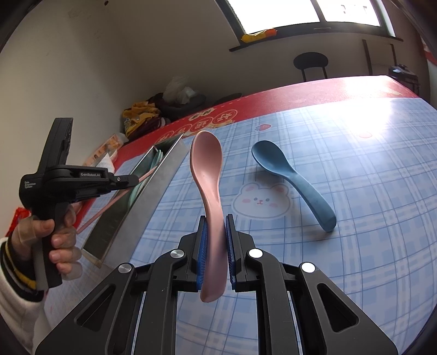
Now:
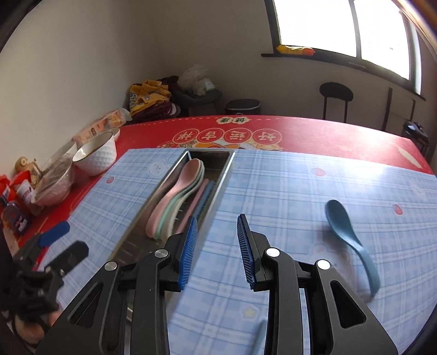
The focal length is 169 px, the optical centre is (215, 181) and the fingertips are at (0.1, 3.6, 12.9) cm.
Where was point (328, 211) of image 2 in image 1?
[257, 152]
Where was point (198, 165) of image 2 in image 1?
[159, 153]
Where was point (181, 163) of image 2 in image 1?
[149, 157]
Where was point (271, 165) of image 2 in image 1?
[220, 136]
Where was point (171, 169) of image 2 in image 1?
[139, 162]
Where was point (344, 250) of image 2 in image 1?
[281, 184]
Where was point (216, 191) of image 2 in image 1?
[159, 165]
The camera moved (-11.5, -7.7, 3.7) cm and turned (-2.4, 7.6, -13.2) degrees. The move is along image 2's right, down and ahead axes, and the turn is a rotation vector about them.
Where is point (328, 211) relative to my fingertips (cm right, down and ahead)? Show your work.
In image 1: (257, 152)
Lens distortion: too large to triangulate
Depth by eye ≈ 18.3 cm
Right of the camera ≈ 14.8 cm
Down from the camera ≈ 4.0 cm
Offset = (right, down, depth) - fingertips = (14.8, 4.0, 18.3) - (0.1, 3.6, 12.9) = (14.7, 0.4, 5.4) cm
Between the fingers? no
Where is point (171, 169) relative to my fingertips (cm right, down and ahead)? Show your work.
In image 1: (139, 162)
Lens distortion: too large to triangulate
Depth by eye ≈ 27.0 cm
Right of the camera = (x - centre x) * depth / focal length = (171 - 215) * 27.0 / 169 = -7.0 cm
Down from the camera = (y - centre y) * depth / focal length = (169 - 181) * 27.0 / 169 = -1.9 cm
Offset = (right, down, depth) - fingertips = (-7.0, -1.9, 27.0) - (0.1, 3.6, 12.9) = (-7.1, -5.5, 14.1) cm
Between the fingers? no
